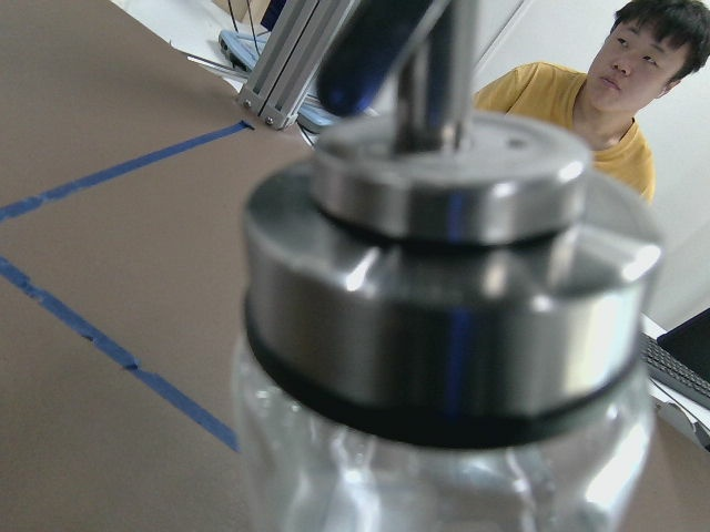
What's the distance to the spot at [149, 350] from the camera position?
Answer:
around 0.306 m
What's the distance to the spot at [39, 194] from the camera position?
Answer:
around 0.347 m
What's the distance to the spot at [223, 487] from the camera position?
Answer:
around 0.270 m
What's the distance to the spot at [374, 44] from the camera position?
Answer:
around 0.212 m
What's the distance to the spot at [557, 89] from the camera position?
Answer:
around 1.196 m
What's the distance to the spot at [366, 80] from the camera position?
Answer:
around 0.220 m
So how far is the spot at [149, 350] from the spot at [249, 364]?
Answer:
around 0.059 m
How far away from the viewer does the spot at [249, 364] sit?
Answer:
around 0.316 m
